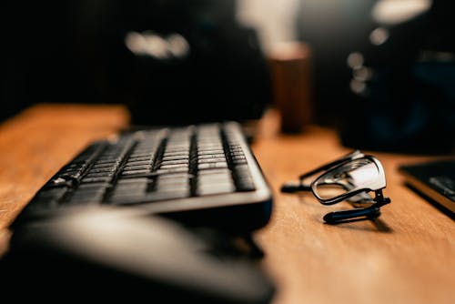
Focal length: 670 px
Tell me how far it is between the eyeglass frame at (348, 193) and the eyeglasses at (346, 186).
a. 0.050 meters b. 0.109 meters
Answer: a.
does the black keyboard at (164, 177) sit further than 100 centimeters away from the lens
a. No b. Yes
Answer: a.
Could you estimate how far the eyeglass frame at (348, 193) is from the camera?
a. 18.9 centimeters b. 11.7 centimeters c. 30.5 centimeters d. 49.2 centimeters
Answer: d.
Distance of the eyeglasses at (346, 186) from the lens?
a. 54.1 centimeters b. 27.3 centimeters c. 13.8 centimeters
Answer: a.
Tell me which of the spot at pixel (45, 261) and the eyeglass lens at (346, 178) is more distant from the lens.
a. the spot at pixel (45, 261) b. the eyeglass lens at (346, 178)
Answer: b.
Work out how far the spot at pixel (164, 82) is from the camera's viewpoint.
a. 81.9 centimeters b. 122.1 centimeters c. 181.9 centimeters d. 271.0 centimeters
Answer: a.
